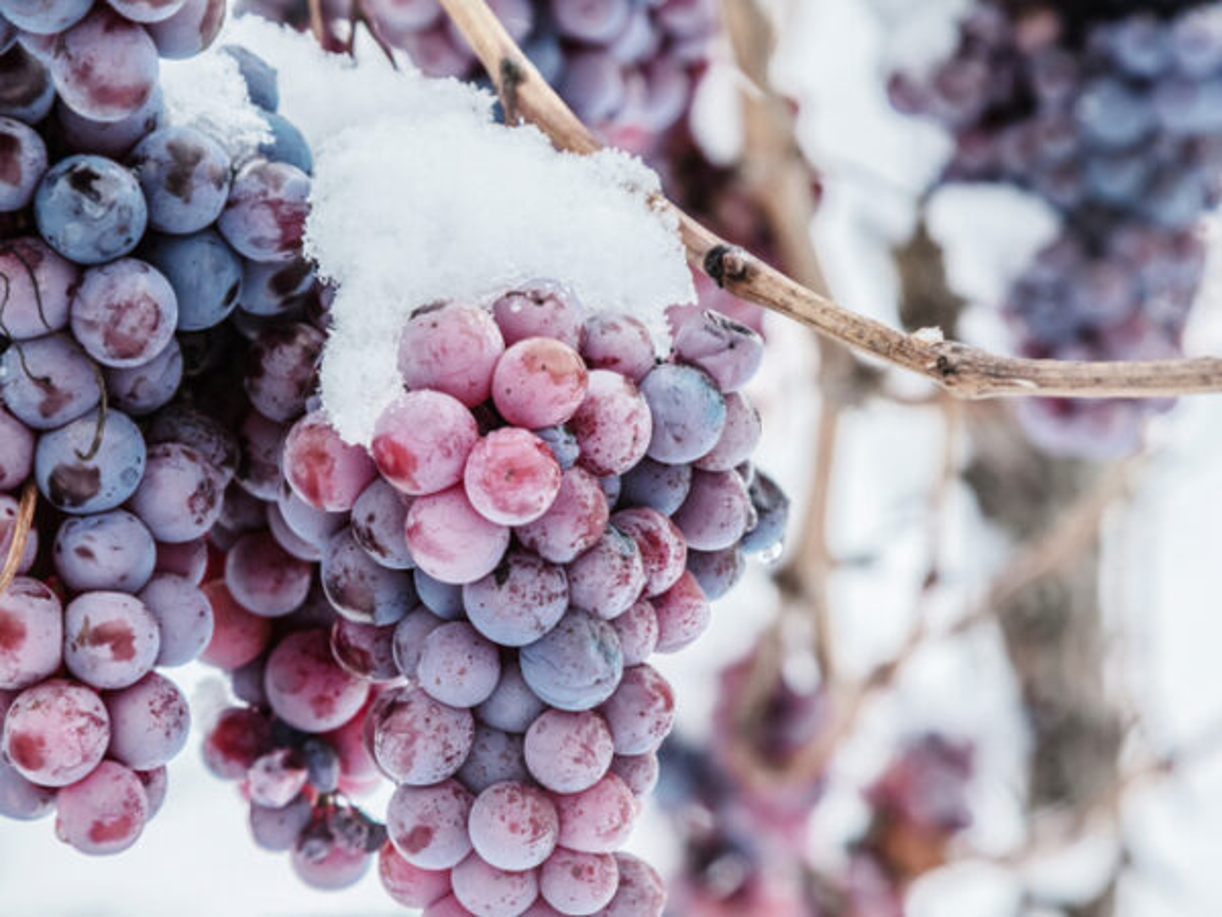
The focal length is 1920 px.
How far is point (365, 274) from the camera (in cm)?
25.6
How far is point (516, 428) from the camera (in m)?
0.242
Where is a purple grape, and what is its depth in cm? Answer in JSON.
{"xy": [90, 463], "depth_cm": 24.9}
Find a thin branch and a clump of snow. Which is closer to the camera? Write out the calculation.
Thin branch: pixel (978, 612), depth ≈ 51.1 cm
Clump of snow: pixel (451, 214), depth ≈ 26.1 cm
Comparison: 26.1 < 51.1
Answer: clump of snow
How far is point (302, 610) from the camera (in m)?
0.291
